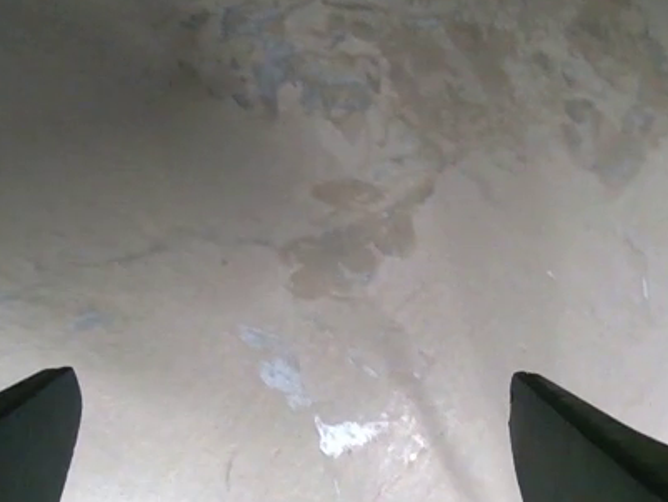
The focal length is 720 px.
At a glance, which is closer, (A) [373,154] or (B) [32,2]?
(B) [32,2]

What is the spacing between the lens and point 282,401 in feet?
0.907

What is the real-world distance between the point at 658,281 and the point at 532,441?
0.239m

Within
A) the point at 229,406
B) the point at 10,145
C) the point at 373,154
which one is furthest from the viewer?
the point at 373,154

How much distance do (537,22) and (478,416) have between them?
0.174 metres

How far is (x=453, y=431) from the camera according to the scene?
301mm

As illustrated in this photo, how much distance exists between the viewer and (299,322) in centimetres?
28.0

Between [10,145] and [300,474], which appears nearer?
[10,145]

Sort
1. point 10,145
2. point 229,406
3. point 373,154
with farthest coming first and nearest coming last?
1. point 373,154
2. point 229,406
3. point 10,145

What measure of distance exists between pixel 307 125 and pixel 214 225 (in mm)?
54

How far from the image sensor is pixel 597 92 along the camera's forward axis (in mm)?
329

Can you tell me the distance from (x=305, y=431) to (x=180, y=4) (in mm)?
168

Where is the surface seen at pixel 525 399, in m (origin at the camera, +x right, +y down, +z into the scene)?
(0.036, 0.028, 0.135)

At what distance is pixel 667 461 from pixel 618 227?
0.254 m

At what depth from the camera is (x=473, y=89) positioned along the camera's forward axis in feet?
1.008

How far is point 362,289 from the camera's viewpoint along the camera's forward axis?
289mm

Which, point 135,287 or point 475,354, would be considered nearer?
point 135,287

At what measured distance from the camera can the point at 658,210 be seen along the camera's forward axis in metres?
0.340

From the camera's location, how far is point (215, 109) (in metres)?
0.270

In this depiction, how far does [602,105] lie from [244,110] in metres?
0.167

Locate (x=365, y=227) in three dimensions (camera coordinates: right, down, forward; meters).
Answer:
(0.013, -0.009, 0.289)

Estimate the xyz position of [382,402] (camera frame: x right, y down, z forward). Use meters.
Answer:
(0.020, 0.061, 0.290)

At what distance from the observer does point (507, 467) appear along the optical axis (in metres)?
0.309
